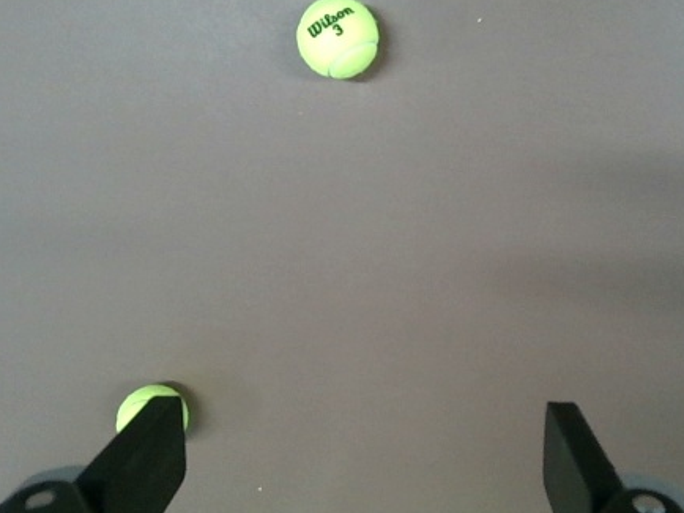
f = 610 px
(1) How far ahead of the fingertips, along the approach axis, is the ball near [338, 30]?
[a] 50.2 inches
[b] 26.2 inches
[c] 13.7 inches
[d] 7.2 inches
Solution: [c]
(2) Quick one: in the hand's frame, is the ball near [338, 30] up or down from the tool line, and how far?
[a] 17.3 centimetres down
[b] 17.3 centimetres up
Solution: [b]
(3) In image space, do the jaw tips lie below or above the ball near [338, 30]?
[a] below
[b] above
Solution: [a]
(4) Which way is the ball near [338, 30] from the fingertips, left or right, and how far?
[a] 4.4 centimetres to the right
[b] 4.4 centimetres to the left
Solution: [b]
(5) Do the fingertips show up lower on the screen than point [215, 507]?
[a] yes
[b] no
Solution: [b]
